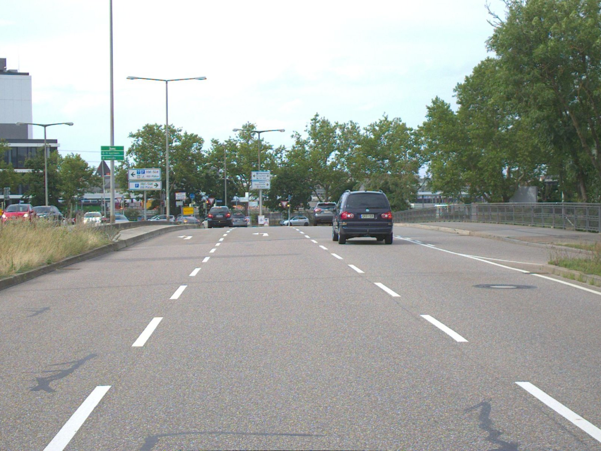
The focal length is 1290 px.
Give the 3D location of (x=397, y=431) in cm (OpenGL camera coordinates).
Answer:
(63, -133, -841)

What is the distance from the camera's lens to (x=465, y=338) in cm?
1370

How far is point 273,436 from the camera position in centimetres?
818

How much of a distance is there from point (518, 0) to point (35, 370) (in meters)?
37.9

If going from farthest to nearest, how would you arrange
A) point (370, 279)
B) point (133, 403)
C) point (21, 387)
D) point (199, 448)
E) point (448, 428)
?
point (370, 279), point (21, 387), point (133, 403), point (448, 428), point (199, 448)

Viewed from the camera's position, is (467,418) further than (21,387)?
No

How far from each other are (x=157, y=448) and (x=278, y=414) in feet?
4.84

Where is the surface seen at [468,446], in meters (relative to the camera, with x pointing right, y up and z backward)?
(1.01, -1.32, -7.78)

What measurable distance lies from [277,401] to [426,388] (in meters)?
1.31

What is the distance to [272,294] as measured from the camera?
2029 cm

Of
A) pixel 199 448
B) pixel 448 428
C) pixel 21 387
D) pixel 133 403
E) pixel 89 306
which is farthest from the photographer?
pixel 89 306

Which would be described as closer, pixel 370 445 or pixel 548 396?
pixel 370 445

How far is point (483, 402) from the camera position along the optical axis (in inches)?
374

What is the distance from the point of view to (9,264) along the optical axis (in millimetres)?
23798

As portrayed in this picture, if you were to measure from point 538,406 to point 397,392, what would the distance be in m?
1.20

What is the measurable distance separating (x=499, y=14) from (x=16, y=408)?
4264 cm

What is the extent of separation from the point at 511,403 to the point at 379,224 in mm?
30869

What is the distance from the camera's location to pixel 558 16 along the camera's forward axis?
46188mm

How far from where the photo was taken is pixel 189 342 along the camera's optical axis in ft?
44.4

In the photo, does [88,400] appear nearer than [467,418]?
No

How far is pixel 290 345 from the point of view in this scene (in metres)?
13.3

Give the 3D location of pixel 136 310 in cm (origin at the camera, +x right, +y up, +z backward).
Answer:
(-226, -116, -1775)

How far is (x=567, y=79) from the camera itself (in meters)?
48.1
